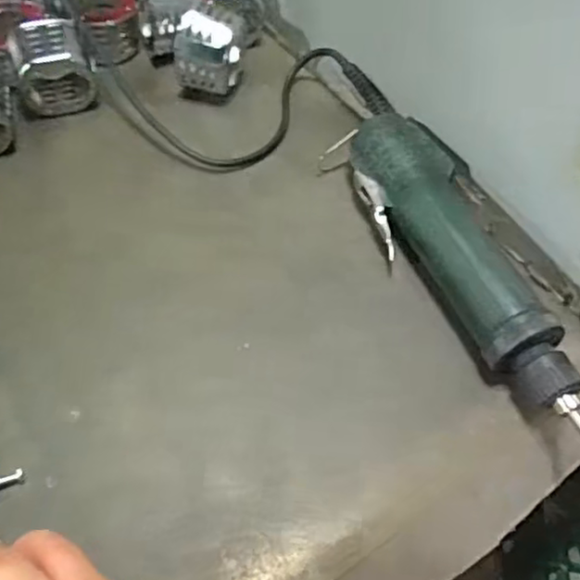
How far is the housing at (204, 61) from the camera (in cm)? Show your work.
Opposite edges: (208, 6), (208, 102)
Actual size ≈ 6.9 cm
Size in the image = 102 - 6 = 96 px
Focal length ≈ 640 px
Distance = focal length * actual size / size in the image = 640 * 6.9 / 96 = 46.0 cm
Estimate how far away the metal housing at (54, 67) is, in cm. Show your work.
Opposite edges: (54, 17), (54, 118)
Actual size ≈ 7.1 cm
Size in the image = 118 - 17 = 101 px
Distance = focal length * actual size / size in the image = 640 * 7.1 / 101 = 45.0 cm
